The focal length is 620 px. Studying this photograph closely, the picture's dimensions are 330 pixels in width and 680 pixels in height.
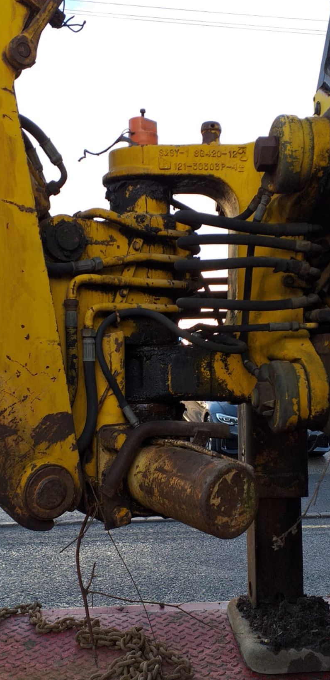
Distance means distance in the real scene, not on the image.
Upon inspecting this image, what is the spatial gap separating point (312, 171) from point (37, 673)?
199 centimetres

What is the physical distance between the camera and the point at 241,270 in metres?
2.16

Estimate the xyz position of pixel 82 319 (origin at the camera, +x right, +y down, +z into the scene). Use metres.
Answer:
(-0.26, -0.06, 1.98)

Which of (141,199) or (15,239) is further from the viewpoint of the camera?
(141,199)

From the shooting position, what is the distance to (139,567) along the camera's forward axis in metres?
4.06

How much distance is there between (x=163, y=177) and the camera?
216 centimetres

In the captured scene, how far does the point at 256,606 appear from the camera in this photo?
98.9 inches

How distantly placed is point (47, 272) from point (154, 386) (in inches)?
19.9

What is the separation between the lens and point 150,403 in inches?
80.8

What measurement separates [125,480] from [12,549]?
2950 mm

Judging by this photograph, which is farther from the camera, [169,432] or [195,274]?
[195,274]

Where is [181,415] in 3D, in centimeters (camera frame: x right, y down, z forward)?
(6, 27, 221)

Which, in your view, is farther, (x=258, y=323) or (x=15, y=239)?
(x=258, y=323)

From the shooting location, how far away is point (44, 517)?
1.69 metres

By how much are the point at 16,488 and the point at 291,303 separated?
985 millimetres

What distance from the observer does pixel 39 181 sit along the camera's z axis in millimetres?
1978

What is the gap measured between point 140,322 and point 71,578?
2.44m

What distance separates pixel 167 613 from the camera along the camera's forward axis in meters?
2.79

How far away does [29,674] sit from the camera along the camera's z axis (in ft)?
7.37

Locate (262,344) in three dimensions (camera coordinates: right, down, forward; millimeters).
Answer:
(328, 17, 2100)

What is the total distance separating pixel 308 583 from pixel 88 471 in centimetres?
245
